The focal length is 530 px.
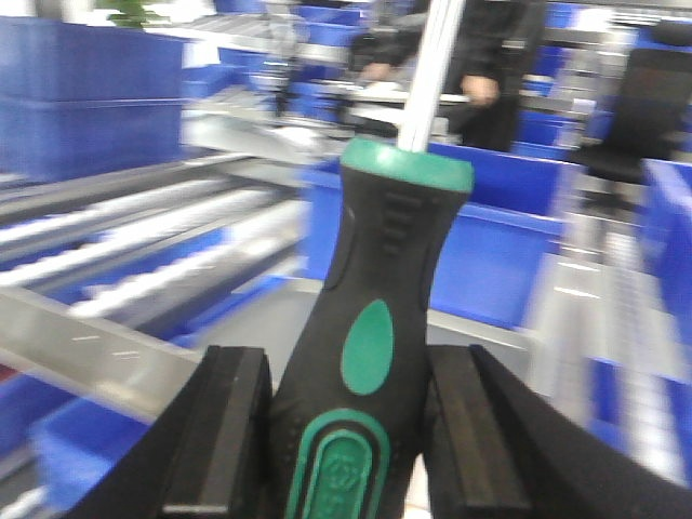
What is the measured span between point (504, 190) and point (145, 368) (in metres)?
0.752

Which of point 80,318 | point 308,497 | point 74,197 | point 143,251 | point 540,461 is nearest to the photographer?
point 540,461

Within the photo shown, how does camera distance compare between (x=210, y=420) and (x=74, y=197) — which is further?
(x=74, y=197)

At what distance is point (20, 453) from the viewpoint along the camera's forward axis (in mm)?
1078

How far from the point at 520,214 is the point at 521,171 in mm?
457

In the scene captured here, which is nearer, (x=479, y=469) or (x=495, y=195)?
(x=479, y=469)

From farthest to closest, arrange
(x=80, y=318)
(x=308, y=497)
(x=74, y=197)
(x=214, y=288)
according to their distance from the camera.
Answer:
(x=74, y=197) → (x=214, y=288) → (x=80, y=318) → (x=308, y=497)

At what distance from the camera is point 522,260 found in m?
0.623

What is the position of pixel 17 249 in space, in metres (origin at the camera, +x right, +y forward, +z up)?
(-0.521, 0.853, -0.008)

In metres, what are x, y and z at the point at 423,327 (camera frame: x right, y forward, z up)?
(0.016, 0.106, -0.017)

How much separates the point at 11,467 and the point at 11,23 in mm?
843

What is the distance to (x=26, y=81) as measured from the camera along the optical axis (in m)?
1.047

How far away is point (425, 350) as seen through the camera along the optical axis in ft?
0.351

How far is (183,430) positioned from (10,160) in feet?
4.132

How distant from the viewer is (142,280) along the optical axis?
0.722 meters

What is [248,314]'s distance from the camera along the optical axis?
66.4cm

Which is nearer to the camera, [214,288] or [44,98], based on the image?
[214,288]

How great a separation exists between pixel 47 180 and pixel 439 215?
1.226 m

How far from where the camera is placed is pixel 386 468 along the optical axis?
99 millimetres

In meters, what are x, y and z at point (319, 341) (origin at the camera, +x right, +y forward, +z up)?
(-0.005, 0.104, -0.019)

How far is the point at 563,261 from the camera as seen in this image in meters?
0.902

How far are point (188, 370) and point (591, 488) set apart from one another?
49.3cm

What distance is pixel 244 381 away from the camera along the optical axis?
0.325 ft
